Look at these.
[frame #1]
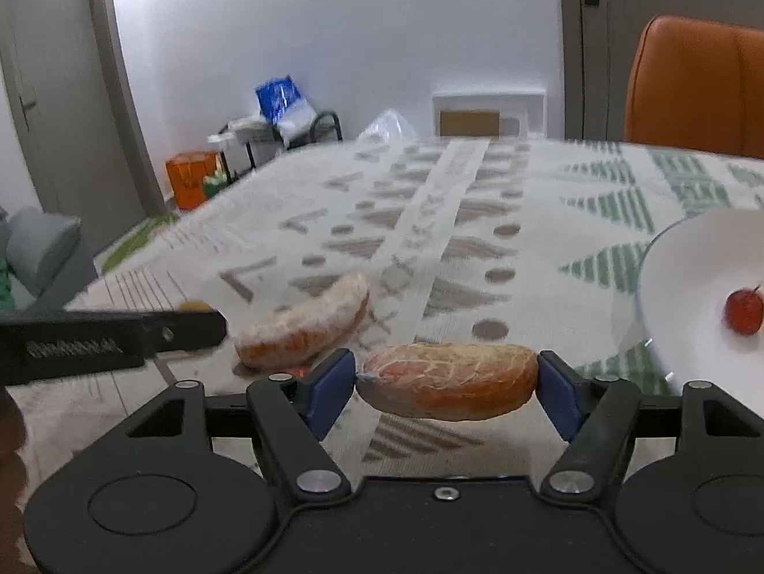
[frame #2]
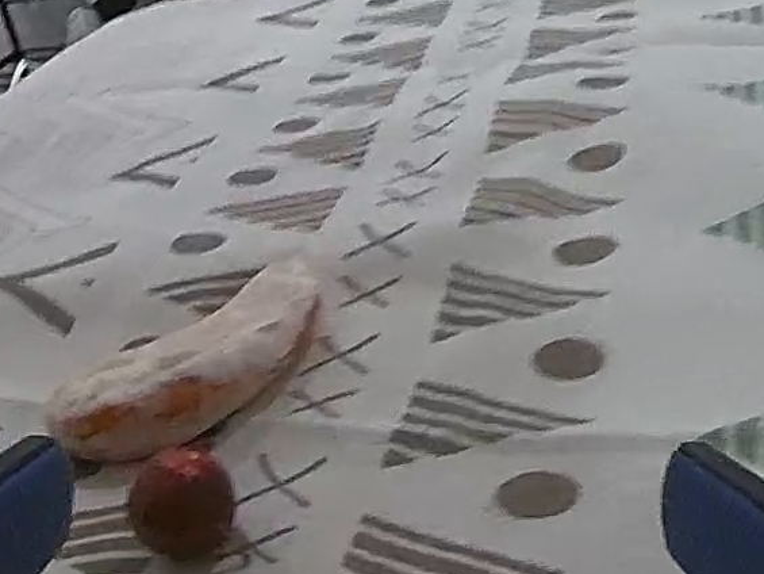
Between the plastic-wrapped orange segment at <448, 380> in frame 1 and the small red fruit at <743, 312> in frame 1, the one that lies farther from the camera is the small red fruit.
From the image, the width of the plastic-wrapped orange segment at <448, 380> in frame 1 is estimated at 0.024 meters.
